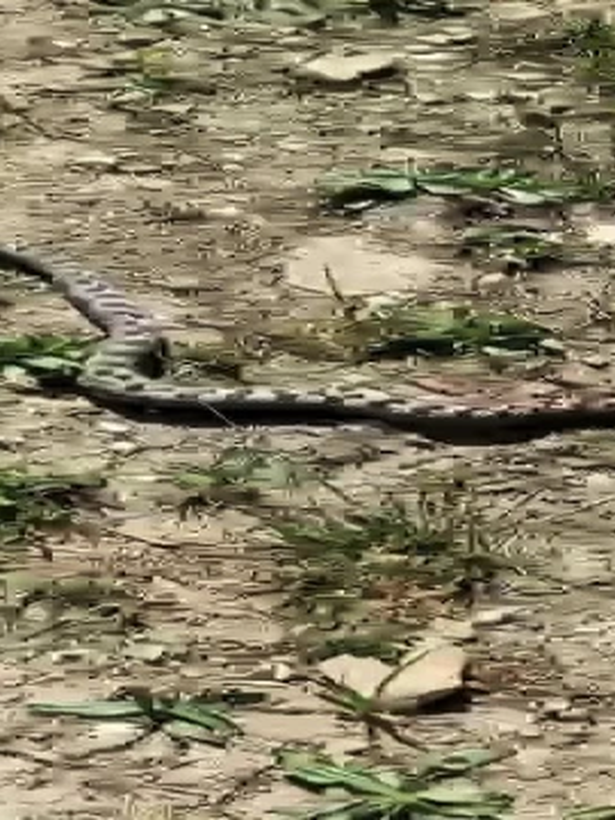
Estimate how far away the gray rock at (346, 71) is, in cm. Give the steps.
Endpoints: (292, 70), (401, 68)
Real size ≈ 27.1 cm
Size in the image = √((401 − 292)² + (70 − 68)²) = 109 px
Focal length ≈ 2670 px
Depth = focal length × real size ÷ size in the image = 2670 × 27.1 ÷ 109 = 663.8 cm
